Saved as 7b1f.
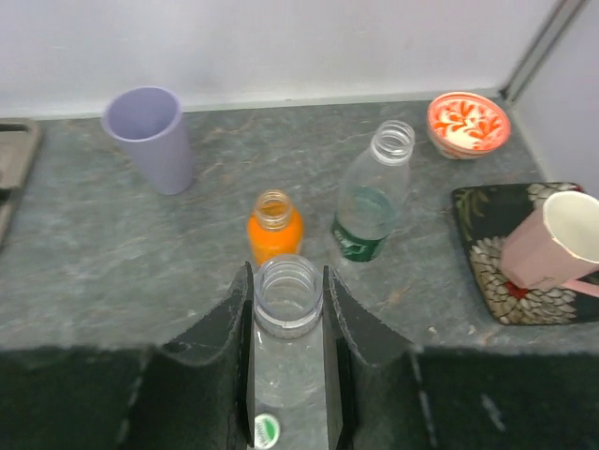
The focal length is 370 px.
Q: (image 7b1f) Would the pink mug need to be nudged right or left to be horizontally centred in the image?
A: left
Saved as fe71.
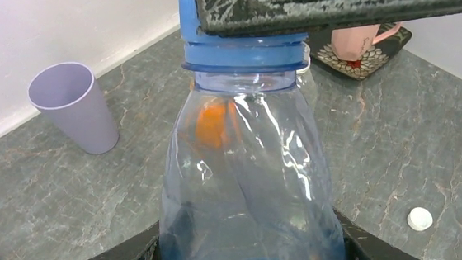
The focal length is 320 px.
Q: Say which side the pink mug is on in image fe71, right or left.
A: right
